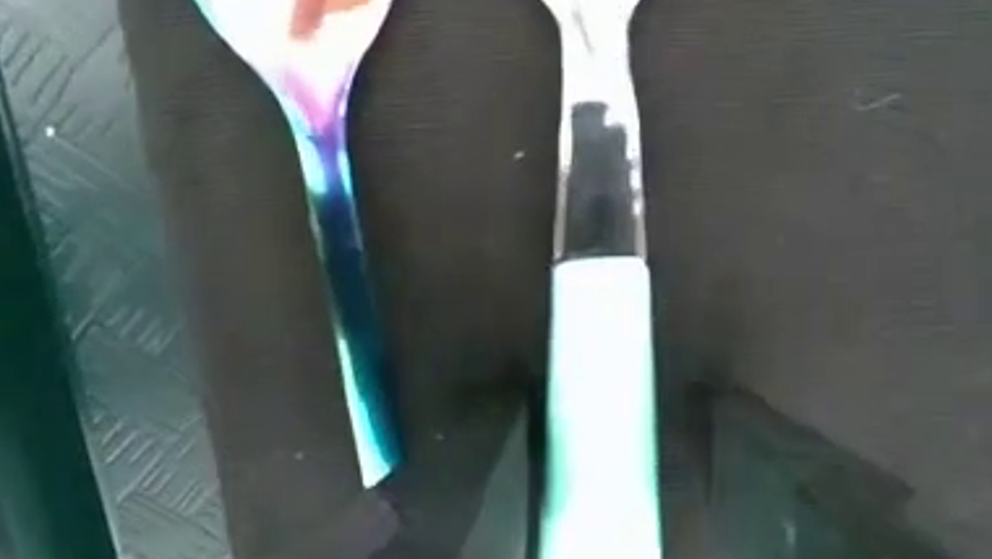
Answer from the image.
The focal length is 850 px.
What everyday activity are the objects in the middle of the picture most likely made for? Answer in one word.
Eating
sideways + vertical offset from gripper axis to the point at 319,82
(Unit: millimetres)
Left: 33 millimeters / up: 44 millimeters.
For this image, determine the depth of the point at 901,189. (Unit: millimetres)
105 millimeters.
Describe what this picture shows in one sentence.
A shiny, multicoloured spoon-like utensil and another utensil with a whitish-mint handle lie side by side on a dark surface, with a textured grey area at the left.
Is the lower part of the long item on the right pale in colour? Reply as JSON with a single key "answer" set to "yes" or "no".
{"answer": "yes"}
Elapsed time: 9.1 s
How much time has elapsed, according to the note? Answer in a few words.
9.1 seconds
